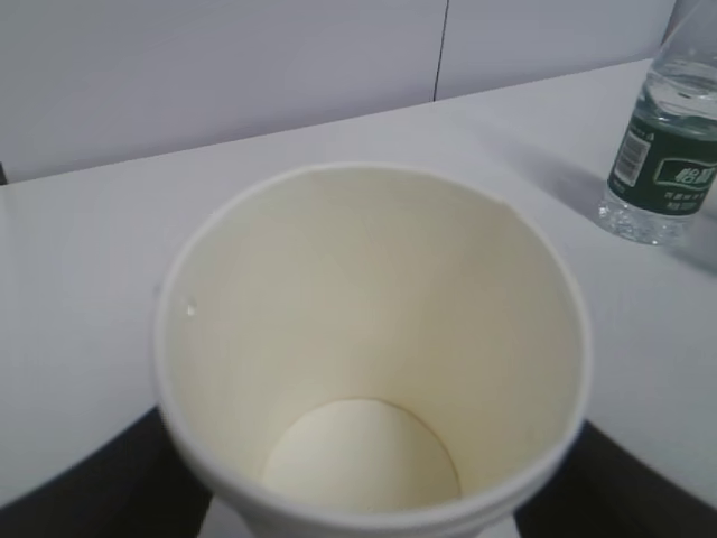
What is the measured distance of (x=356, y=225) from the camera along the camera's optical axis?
119mm

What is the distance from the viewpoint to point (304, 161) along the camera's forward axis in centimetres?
40.6

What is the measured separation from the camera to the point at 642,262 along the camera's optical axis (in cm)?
32.0

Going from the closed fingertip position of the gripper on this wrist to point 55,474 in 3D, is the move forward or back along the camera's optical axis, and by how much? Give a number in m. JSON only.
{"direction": "forward", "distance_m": 0.073}

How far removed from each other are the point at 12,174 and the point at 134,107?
91mm

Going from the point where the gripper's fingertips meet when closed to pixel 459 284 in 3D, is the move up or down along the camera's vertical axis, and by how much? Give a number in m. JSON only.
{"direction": "up", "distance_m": 0.024}

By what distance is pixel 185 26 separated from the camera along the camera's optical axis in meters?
0.380

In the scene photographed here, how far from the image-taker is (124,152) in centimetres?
40.4

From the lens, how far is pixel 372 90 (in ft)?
1.622

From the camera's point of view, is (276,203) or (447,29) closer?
(276,203)

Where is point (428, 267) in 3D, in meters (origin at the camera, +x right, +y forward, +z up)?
(0.016, 0.124, -0.004)

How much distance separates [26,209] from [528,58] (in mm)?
481

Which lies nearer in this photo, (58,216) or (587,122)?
(58,216)

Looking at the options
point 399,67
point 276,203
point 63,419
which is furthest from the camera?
point 399,67

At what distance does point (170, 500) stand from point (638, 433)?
0.194 metres

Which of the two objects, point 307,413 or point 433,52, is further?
point 433,52

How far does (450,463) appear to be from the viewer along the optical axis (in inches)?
5.62

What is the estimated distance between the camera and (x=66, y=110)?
36.7 centimetres

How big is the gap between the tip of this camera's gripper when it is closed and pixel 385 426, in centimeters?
3.3

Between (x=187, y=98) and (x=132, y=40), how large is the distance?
2.12 inches

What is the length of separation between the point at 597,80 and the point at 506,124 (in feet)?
0.636

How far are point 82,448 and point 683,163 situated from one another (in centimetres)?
32.4

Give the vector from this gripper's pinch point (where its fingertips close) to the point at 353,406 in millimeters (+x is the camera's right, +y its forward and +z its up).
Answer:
(-4, 32, -11)

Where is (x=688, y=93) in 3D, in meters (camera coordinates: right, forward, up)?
(0.175, 0.295, 0.083)

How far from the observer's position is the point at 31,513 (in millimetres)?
68

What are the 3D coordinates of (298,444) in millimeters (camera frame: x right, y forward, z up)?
(-16, 143, -50)

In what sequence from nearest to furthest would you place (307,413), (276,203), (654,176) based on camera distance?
(276,203) < (307,413) < (654,176)
